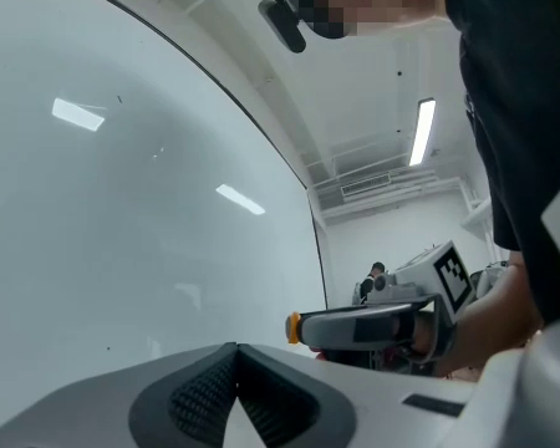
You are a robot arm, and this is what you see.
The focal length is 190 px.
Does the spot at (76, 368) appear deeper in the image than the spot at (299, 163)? No.
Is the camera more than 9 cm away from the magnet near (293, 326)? Yes.
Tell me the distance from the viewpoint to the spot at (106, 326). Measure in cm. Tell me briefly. Close to 9.1 cm.
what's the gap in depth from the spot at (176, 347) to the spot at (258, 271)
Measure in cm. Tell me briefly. 18.4 cm, approximately.
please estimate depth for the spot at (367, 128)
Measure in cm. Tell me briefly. The spot at (367, 128) sits about 281.7 cm away.
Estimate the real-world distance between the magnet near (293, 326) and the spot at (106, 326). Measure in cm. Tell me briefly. Around 15.6 cm, point to point.
